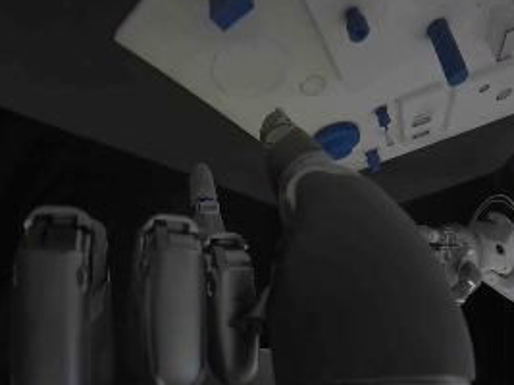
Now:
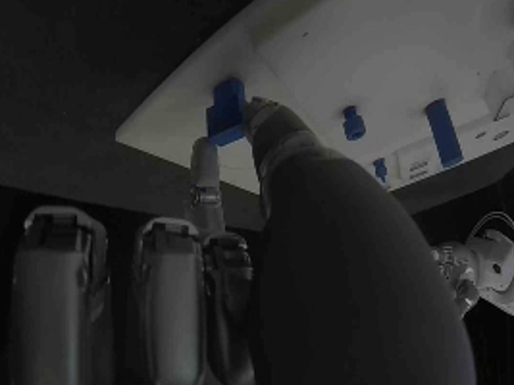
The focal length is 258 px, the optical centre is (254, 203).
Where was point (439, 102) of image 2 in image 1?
[442, 22]
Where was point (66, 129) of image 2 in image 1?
[64, 28]
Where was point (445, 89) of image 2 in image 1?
[447, 8]
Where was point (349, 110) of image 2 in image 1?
[352, 11]
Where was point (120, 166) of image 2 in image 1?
[115, 82]
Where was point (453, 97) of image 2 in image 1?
[455, 20]
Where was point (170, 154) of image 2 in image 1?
[170, 67]
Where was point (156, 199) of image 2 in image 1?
[155, 131]
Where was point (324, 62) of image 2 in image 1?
out of view
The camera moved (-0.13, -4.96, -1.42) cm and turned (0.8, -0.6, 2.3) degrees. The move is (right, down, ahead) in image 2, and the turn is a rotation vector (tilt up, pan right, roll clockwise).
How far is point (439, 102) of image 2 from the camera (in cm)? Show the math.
In image 1: (442, 22)
Lens distortion: too large to triangulate
Estimated depth ≈ 15.1 cm
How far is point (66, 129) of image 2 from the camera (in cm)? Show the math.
In image 1: (64, 28)
Lens distortion: too large to triangulate
Estimated depth ≈ 15.3 cm
